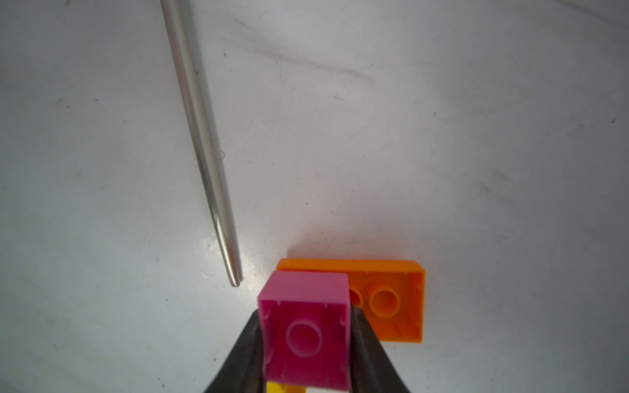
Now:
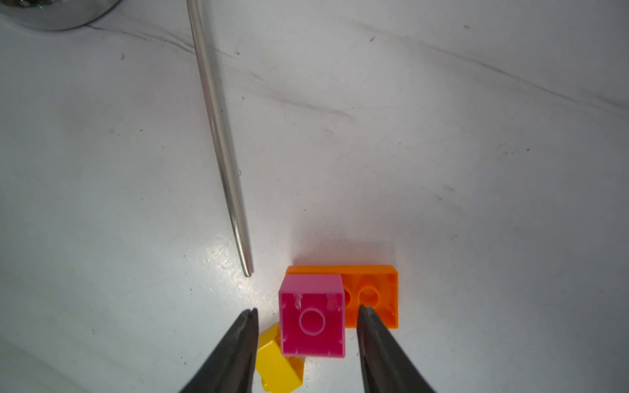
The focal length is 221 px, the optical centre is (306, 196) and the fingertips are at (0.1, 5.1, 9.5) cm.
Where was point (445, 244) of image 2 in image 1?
[489, 246]
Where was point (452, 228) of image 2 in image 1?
[500, 227]
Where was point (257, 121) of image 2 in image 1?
[244, 85]
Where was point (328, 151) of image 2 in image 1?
[337, 126]
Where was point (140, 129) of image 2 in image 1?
[95, 99]
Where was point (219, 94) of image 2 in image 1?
[194, 50]
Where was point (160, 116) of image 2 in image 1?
[119, 81]
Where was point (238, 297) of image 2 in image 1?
[224, 310]
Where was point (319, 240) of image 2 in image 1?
[326, 241]
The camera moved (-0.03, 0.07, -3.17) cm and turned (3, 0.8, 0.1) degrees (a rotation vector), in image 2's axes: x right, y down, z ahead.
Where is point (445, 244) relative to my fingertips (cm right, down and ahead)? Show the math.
Match in image 1: (489, 246)
Lens distortion: small
Corrected for the turn = (489, 246) rotated by (-3, -0.8, -0.1) degrees = (486, 257)
Parallax in x = 486 - 445 = 41 px
Pixels from centre = 486 - 306 = 180 px
Depth = (focal length × move right - pixels from centre × move ahead) / parallax = (221 × (-0.03) - 180 × (-3.17)) / 41 = (-6.63 - (-570.6)) / 41 = 563.97 / 41 = 13.8 cm
Right of the camera ≈ 8.7 cm
Down from the camera ≈ 2.8 cm
Offset = (right, down, depth) - fingertips = (8.7, 2.8, 13.8) - (0.1, 5.1, 9.5) = (8.6, -2.3, 4.3) cm
Between the fingers? no
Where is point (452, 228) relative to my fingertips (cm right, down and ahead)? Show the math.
Match in image 1: (500, 227)
Lens distortion: small
Corrected for the turn = (500, 227) rotated by (-3, -0.8, -0.1) degrees = (496, 238)
Parallax in x = 496 - 452 = 44 px
Pixels from centre = 496 - 306 = 190 px
Depth = (focal length × move right - pixels from centre × move ahead) / parallax = (221 × (-0.03) - 190 × (-3.17)) / 44 = (-6.63 - (-602.3)) / 44 = 595.67 / 44 = 13.5 cm
Right of the camera ≈ 9.0 cm
Down from the camera ≈ 1.8 cm
Offset = (right, down, depth) - fingertips = (9.0, 1.8, 13.5) - (0.1, 5.1, 9.5) = (8.9, -3.3, 4.0) cm
Between the fingers? no
